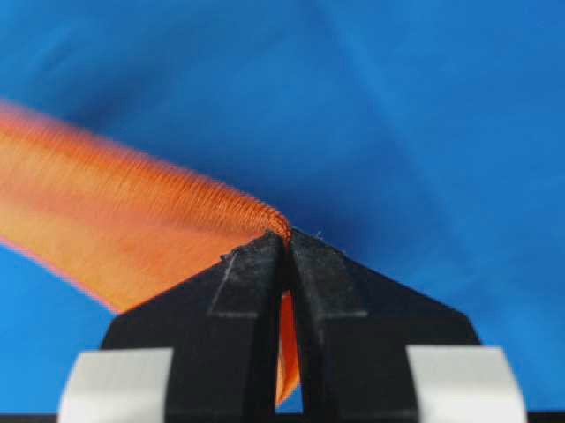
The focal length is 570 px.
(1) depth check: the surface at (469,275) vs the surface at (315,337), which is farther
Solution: The surface at (469,275)
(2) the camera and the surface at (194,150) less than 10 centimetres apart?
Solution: No
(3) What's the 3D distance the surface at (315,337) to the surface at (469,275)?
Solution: Approx. 19.3 centimetres
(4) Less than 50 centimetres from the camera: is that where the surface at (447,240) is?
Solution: Yes
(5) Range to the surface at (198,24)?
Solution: Approx. 32.8 centimetres
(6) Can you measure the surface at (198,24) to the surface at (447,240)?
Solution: Approx. 18.3 centimetres
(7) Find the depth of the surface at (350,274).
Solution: Approx. 11.0 centimetres
